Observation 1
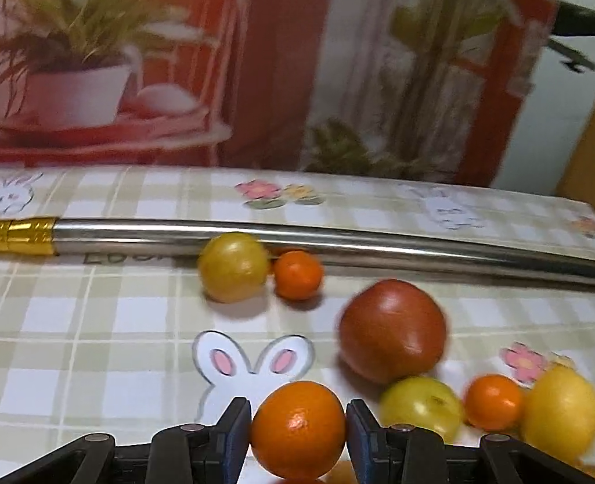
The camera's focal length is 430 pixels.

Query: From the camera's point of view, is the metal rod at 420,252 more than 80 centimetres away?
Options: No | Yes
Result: No
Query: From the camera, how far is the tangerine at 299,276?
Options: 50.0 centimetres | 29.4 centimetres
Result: 29.4 centimetres
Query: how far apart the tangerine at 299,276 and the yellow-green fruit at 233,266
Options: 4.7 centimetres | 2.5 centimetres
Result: 4.7 centimetres
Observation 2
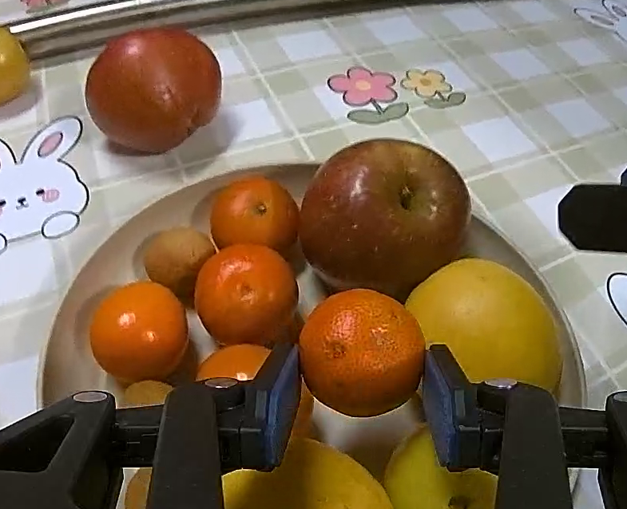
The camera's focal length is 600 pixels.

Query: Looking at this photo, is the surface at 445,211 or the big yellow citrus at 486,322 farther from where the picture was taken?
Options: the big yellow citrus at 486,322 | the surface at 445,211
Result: the surface at 445,211
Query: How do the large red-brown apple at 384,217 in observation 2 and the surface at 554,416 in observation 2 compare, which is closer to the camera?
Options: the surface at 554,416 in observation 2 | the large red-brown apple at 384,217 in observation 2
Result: the surface at 554,416 in observation 2
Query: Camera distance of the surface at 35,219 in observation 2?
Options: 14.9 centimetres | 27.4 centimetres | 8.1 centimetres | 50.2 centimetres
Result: 27.4 centimetres
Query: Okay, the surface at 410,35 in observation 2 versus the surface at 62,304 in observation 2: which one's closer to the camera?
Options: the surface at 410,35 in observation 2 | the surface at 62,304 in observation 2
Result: the surface at 62,304 in observation 2
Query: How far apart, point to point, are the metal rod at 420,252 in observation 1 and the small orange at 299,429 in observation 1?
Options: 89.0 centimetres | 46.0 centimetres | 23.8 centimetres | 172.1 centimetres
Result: 23.8 centimetres
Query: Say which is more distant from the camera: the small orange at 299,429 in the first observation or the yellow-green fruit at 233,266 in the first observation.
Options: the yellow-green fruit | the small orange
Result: the yellow-green fruit
